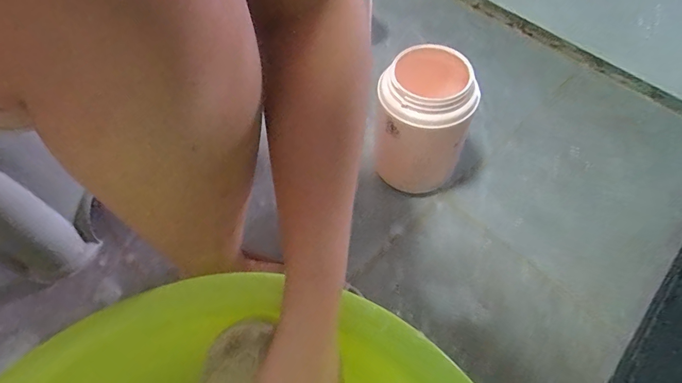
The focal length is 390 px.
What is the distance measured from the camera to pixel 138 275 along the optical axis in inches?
21.53

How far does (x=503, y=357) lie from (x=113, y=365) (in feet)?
1.36

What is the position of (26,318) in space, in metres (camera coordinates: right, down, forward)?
(-0.421, 0.170, 0.520)

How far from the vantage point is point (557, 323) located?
1.600ft

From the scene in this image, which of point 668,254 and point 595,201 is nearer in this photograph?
point 668,254

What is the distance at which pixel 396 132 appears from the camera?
1.565ft

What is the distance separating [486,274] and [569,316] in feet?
0.36

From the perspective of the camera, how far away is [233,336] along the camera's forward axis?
319 millimetres

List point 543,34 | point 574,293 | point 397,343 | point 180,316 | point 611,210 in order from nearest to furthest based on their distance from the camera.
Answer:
point 397,343, point 180,316, point 574,293, point 611,210, point 543,34

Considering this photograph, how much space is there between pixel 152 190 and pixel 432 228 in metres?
0.42

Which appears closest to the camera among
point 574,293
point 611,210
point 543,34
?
point 574,293

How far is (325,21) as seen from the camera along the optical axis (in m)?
0.26

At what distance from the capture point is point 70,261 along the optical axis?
54.3cm

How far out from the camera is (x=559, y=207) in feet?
1.90

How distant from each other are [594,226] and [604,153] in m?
0.13

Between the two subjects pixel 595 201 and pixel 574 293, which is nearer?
pixel 574 293

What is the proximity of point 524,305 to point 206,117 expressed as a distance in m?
0.47

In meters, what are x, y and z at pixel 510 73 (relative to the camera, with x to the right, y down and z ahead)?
(0.321, -0.224, 0.735)

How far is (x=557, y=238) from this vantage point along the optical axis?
544mm

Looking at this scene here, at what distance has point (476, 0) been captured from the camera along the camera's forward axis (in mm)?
748

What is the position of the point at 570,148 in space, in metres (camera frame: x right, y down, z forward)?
(0.371, -0.069, 0.626)

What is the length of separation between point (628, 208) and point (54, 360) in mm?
712

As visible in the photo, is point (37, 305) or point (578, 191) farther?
point (578, 191)
